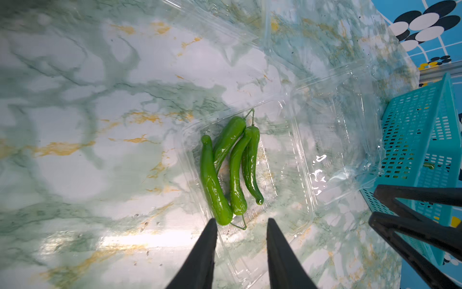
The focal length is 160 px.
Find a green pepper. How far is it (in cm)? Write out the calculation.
Location: (219, 204)
Edge pixels: (202, 147), (225, 225)
Span in pixels = √((225 − 202)² + (225 − 147)²) = 81 px
True span ≈ 9.1 cm
Distance = focal length × true span / span in pixels = 160 × 9.1 / 81 = 18.0 cm
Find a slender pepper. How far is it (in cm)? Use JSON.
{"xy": [249, 157], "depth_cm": 21.1}
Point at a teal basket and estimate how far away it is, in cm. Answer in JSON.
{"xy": [421, 161], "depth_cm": 28.5}
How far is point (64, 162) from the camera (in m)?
0.14
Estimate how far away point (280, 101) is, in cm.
26.0
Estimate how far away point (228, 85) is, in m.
0.22
